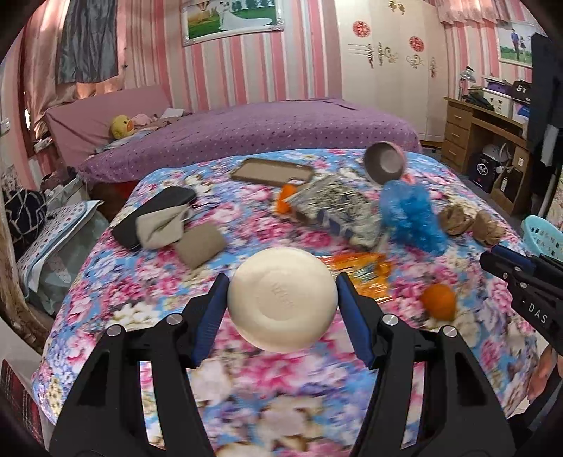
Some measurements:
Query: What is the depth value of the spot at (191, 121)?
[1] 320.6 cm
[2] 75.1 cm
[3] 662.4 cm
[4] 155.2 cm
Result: 4
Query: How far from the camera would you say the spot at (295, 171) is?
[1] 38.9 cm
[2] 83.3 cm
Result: 1
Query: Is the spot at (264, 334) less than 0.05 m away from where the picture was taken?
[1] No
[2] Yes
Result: 1
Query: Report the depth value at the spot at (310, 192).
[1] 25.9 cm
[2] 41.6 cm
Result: 1
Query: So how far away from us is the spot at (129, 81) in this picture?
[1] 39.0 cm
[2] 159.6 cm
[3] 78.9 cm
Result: 2
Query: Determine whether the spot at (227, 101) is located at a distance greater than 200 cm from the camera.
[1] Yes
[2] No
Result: 1
